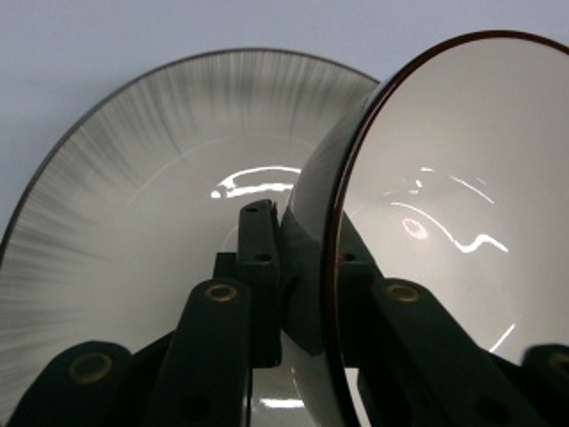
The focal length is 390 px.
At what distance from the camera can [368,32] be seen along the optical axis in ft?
0.91

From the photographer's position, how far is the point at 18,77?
0.21 metres

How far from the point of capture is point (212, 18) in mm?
251

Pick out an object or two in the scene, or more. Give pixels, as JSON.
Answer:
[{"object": "bowl", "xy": [480, 221]}, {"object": "plate", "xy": [143, 203]}]

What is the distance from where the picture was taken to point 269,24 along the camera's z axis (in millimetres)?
260
